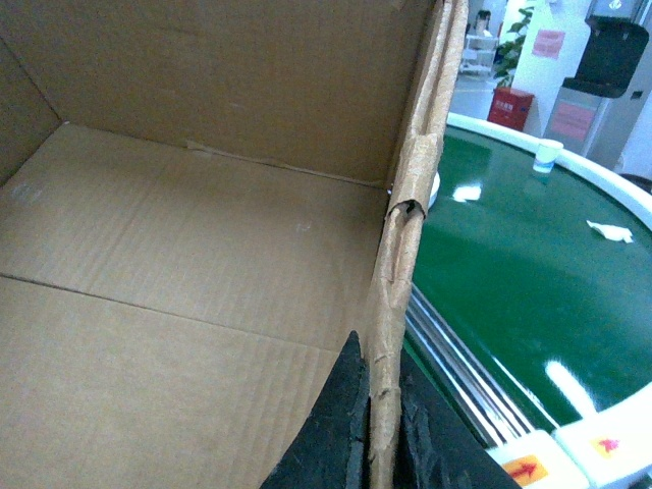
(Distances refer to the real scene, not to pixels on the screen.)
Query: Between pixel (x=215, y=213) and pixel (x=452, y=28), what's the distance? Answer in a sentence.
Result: Measured in 3D, the distance from pixel (x=215, y=213) to pixel (x=452, y=28) is 23.6cm.
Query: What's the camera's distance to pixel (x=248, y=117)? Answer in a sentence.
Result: Pixel (x=248, y=117) lies at roughly 30.6cm from the camera.
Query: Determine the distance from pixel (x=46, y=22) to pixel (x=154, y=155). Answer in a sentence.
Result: As the crow flies, pixel (x=46, y=22) to pixel (x=154, y=155) is 11.0cm.
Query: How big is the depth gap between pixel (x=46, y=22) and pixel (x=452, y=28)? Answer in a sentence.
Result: Relative to pixel (x=452, y=28), pixel (x=46, y=22) is further back by 14.0cm.
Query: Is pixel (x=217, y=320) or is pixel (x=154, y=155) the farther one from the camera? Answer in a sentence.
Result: Checking pixel (x=217, y=320) against pixel (x=154, y=155), the farther from the camera turns out to be pixel (x=154, y=155).
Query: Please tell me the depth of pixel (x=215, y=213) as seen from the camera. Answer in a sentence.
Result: The photo places pixel (x=215, y=213) at a depth of 32.2cm.
